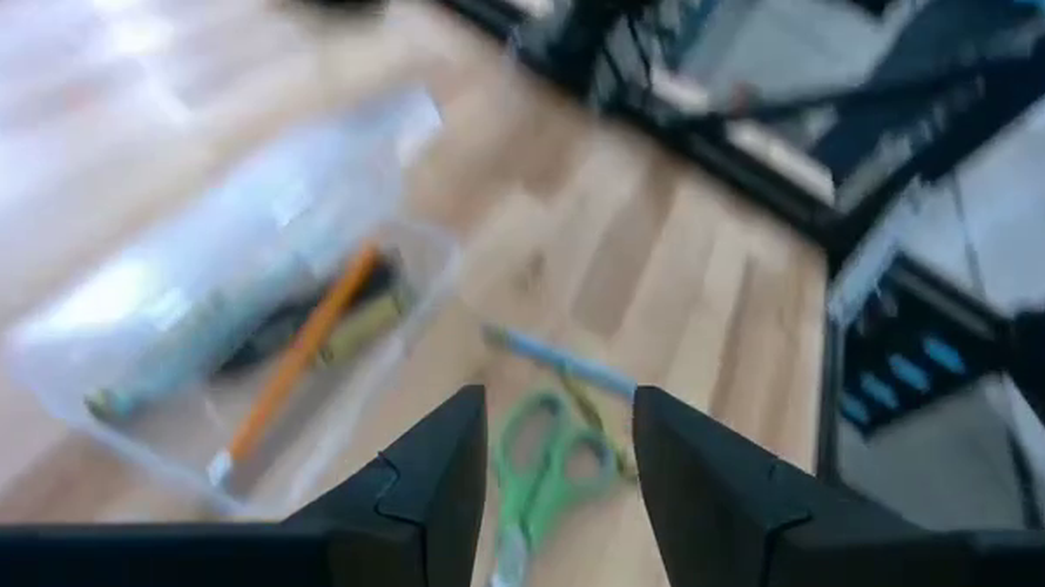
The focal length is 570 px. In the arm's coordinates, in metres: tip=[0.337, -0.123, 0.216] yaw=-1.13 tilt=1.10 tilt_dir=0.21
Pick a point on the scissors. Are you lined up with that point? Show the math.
Scissors: pixel (540, 490)
Where the gripper would land if lowered straight down: below the picture
Error right in the picture ≈ 0.092 m
Error up in the picture ≈ 0.080 m
Picture right, in the arm's axes = (cos(yaw), sin(yaw)) = (cos(-1.13), sin(-1.13)) = (0.427, -0.904)
Picture up, in the arm's axes = (-sin(yaw), cos(yaw)) = (0.904, 0.427)
Move = error right × picture right + error up × picture up = 0.092 × (0.427, -0.904) + 0.080 × (0.904, 0.427) = (0.112, -0.049) m
Goal = tip + move = (0.337, -0.123) + (0.112, -0.049) = (0.449, -0.172) m
Distance to move = √(0.112² + (-0.049)²) = 0.122 m
Lined up (within 0.02 m)? 0.122 ≥ 0.02, so no
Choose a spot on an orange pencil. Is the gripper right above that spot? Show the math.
Orange pencil: pixel (328, 312)
Where the gripper would land if lowered straight down: below the picture
Error right in the picture ≈ -0.049 m
Error up in the picture ≈ 0.168 m
Picture right, in the arm's axes = (cos(yaw), sin(yaw)) = (cos(-1.13), sin(-1.13)) = (0.427, -0.904)
Picture up, in the arm's axes = (-sin(yaw), cos(yaw)) = (0.904, 0.427)
Move = error right × picture right + error up × picture up = -0.049 × (0.427, -0.904) + 0.168 × (0.904, 0.427) = (0.131, 0.116) m
Goal = tip + move = (0.337, -0.123) + (0.131, 0.116) = (0.468, -0.007) m
Distance to move = √(0.131² + 0.116²) = 0.175 m
Lined up (within 0.02 m)? 0.175 ≥ 0.02, so no
